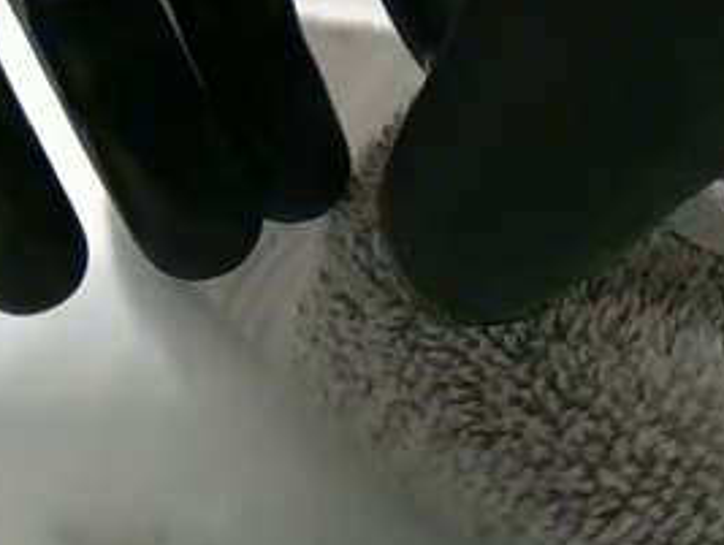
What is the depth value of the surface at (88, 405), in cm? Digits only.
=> 19.4
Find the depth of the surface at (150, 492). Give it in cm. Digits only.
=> 17.3
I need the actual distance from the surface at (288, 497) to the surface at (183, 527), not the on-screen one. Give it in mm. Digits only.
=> 18
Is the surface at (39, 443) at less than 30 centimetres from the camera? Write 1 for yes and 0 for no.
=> 1
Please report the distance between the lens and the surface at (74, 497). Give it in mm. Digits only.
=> 171
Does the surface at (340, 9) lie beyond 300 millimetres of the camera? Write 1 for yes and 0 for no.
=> 1
